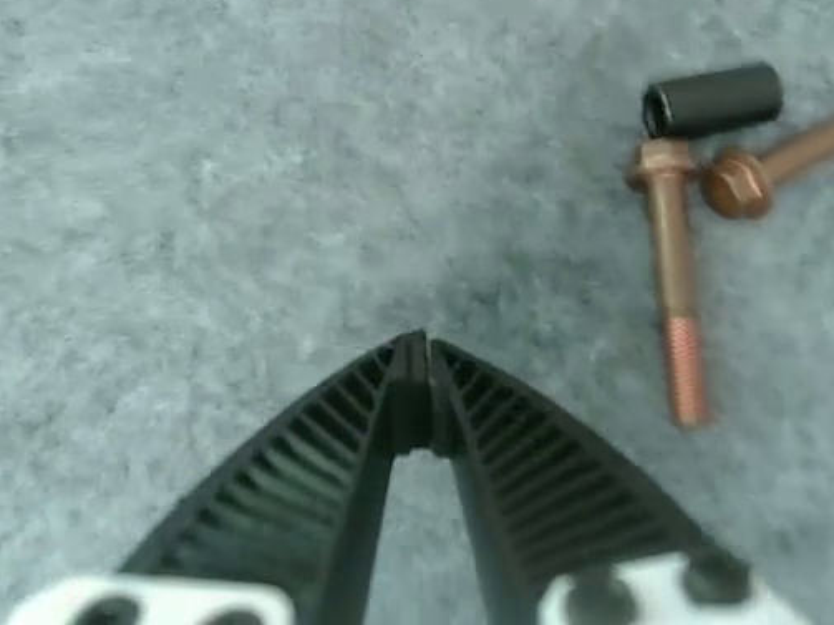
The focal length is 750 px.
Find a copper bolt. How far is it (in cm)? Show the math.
Pixel: (662, 169)
Opposite edges: (658, 139), (677, 425)
Size in pixels = √((677 − 658)² + (425 − 139)²) = 287 px
Physical size ≈ 7.4 cm
Distance = focal length × physical size ÷ size in pixels = 750 × 7.4 ÷ 287 = 19.3 cm
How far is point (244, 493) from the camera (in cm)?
8.5
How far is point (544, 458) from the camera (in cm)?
9.2
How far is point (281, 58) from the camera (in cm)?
22.2
